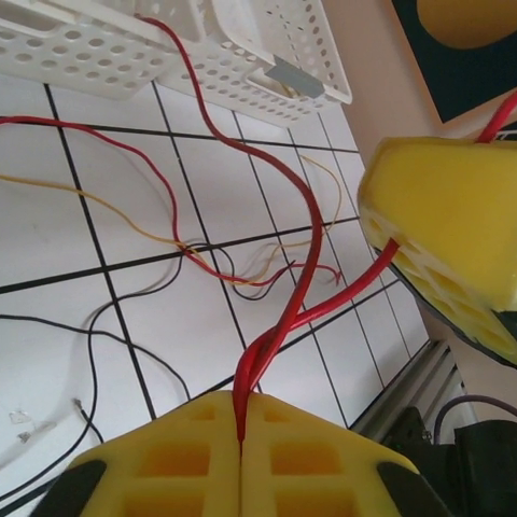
<question>Before grasping the white basket near (273, 99), what lateral and vertical alignment move is needed, in centimeters?</question>
<answer>3.7 centimetres right, 2.9 centimetres up</answer>
<question>remaining fingertip advance to the white basket near (273, 99), in centimeters?</question>
<answer>37.4 centimetres</answer>
